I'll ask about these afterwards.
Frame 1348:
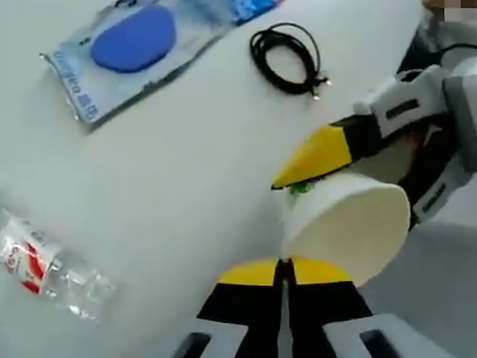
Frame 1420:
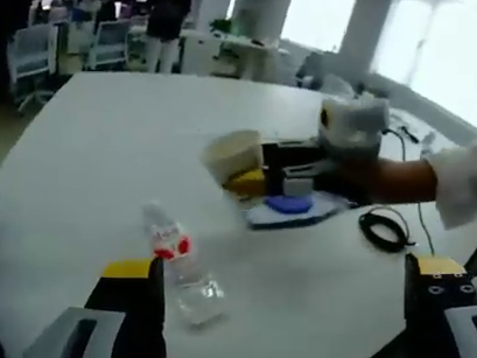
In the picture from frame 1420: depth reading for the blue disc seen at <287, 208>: 44 centimeters.
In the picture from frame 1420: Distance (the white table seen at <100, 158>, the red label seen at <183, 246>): 31 centimeters.
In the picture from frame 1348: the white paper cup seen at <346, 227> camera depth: 12 centimeters.
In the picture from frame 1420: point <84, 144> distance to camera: 49 centimeters.
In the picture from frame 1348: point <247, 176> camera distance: 29 centimeters.
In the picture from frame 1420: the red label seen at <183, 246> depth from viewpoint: 28 centimeters.
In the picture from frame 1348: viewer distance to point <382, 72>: 44 centimeters.
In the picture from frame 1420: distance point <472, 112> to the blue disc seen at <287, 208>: 240 centimeters.
